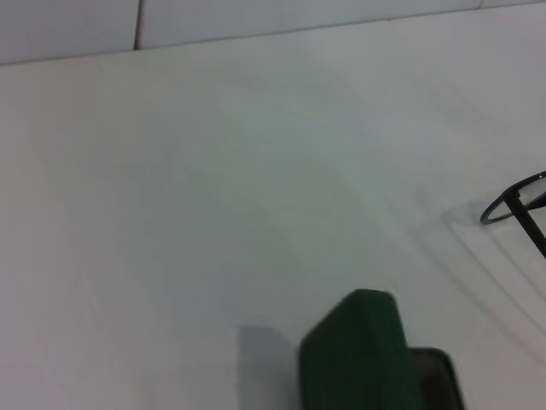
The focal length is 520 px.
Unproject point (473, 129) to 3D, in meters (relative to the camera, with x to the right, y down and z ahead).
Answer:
(0.193, -0.073, 0.493)

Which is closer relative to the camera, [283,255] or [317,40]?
[283,255]

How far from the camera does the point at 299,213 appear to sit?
392 mm

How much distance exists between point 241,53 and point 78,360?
1.023 feet

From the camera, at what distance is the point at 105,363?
304 mm

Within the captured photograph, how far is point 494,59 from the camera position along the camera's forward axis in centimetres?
57.8

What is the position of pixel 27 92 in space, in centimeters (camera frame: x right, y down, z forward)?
(-18.8, -9.0, 41.2)

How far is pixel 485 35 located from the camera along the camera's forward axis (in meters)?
0.60

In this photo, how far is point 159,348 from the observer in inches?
12.41

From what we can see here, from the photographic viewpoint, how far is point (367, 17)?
0.56 m

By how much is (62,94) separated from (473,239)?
0.35 metres

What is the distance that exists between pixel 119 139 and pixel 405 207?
0.760ft

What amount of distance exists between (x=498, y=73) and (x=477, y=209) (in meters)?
0.21

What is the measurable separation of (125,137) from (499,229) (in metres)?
0.31

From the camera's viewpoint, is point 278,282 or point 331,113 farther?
point 331,113

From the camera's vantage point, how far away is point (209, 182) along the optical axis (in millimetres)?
395

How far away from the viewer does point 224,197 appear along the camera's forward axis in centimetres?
38.9

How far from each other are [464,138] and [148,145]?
0.28 m

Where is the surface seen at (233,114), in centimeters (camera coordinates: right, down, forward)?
(-2.9, -7.8, 44.1)

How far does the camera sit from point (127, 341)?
1.031ft

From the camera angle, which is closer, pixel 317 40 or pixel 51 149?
pixel 51 149
